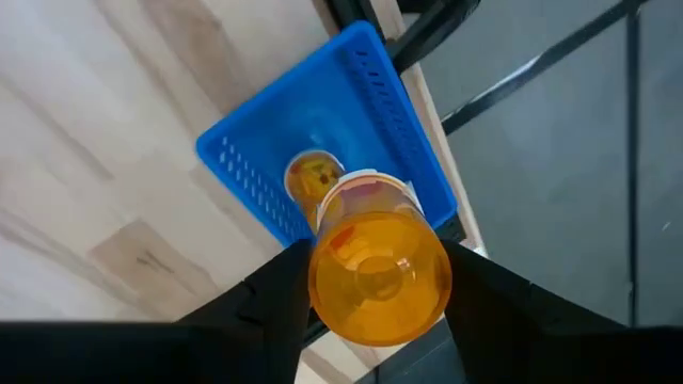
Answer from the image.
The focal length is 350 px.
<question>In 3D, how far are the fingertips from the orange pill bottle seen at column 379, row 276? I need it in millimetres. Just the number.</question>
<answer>19</answer>
